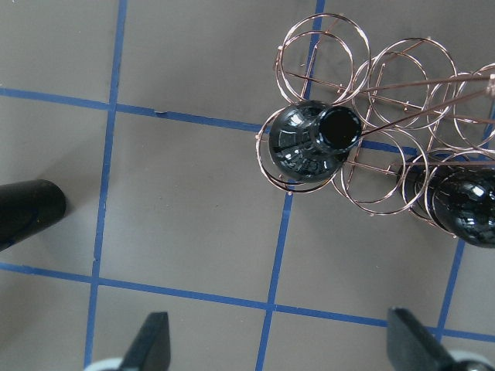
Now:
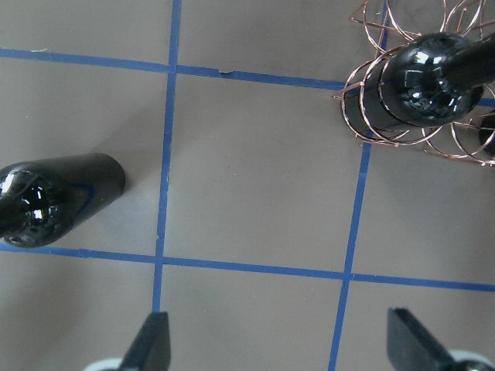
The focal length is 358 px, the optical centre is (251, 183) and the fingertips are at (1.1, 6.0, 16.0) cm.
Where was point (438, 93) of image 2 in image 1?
[308, 154]
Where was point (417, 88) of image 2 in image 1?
[289, 149]
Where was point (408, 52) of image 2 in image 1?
[288, 112]
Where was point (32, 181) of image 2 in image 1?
out of view
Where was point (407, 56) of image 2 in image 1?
[286, 117]
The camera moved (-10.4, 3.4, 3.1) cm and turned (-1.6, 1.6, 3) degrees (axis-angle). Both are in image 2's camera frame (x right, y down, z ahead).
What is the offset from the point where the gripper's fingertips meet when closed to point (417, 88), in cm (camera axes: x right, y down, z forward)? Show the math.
In image 1: (289, 149)
Lens distortion: small
Corrected for the turn = (289, 149) rotated by (1.6, -1.6, -3) degrees = (277, 137)
Disparity in x = 277 − 417 = -140 px
Pixels from centre = 277 − 251 = 26 px
Depth = (focal length × move right − pixels from centre × move ahead) ÷ disparity = (358 × (-10.4) − 26 × 3.1) ÷ (-140) = (-3723.2 − 80.6) ÷ (-140) = -3803.8 ÷ (-140) = 27.2 cm
Right of the camera = (x − centre x) × depth ÷ focal length = (417 − 251) × 27.2 ÷ 358 = 12.6 cm
Down from the camera = (y − centre y) × depth ÷ focal length = (88 − 183) × 27.2 ÷ 358 = -7.2 cm
Offset = (right, down, depth) − fingertips = (12.6, -7.2, 27.2) − (1.1, 6.0, 16.0) = (11.5, -13.2, 11.2) cm
Is that point where the fingertips would close? no
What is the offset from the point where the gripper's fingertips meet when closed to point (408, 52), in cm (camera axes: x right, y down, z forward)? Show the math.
In image 1: (288, 112)
Lens distortion: small
Corrected for the turn = (288, 112) rotated by (1.6, -1.6, -3) degrees = (274, 100)
Disparity in x = 274 − 408 = -134 px
Pixels from centre = 274 − 251 = 23 px
Depth = (focal length × move right − pixels from centre × move ahead) ÷ disparity = (358 × (-10.4) − 23 × 3.1) ÷ (-134) = (-3723.2 − 71.3) ÷ (-134) = -3794.5 ÷ (-134) = 28.3 cm
Right of the camera = (x − centre x) × depth ÷ focal length = (408 − 251) × 28.3 ÷ 358 = 12.4 cm
Down from the camera = (y − centre y) × depth ÷ focal length = (52 − 183) × 28.3 ÷ 358 = -10.4 cm
Offset = (right, down, depth) − fingertips = (12.4, -10.4, 28.3) − (1.1, 6.0, 16.0) = (11.3, -16.4, 12.3) cm
Is that point where the fingertips would close? no
